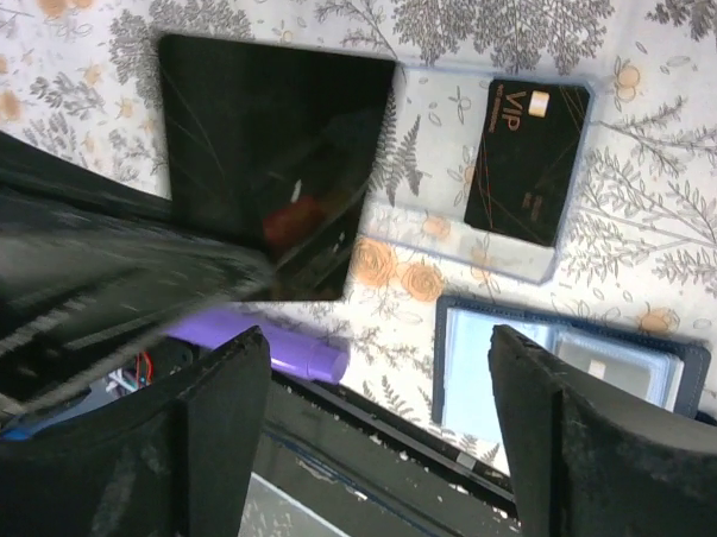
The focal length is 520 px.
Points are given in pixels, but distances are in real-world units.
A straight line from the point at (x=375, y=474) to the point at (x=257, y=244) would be 0.337m long.
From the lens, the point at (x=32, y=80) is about 0.497m away.
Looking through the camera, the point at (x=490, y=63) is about 0.283m away.
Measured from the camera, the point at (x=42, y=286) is 0.133m away.
